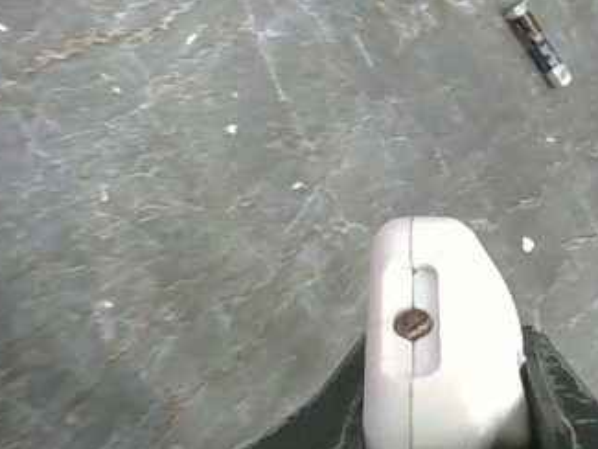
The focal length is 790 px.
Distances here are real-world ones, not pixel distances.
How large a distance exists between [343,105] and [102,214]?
0.092 metres

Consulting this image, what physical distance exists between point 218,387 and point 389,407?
0.129 metres

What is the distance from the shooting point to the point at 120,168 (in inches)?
8.56

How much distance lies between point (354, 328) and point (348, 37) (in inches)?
3.95

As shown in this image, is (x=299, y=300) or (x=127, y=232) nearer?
(x=127, y=232)

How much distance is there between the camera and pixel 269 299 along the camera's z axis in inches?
9.24

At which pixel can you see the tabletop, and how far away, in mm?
(10, 140), 203 mm

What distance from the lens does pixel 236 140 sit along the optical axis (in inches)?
9.48

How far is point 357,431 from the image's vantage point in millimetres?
99

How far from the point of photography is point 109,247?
21.1 cm

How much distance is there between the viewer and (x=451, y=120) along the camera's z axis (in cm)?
30.0

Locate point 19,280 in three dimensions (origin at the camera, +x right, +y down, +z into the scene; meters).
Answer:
(-0.062, 0.013, 0.197)

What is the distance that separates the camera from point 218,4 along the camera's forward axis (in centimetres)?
24.8

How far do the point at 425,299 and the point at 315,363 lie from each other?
0.139m

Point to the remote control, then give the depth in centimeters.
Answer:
[433, 297], 10.4 centimeters

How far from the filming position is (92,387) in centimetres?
20.1

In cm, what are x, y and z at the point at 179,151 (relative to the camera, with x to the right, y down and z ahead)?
(-3.1, -2.0, 22.8)

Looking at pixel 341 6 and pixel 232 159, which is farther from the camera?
pixel 341 6

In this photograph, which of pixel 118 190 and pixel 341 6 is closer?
pixel 118 190
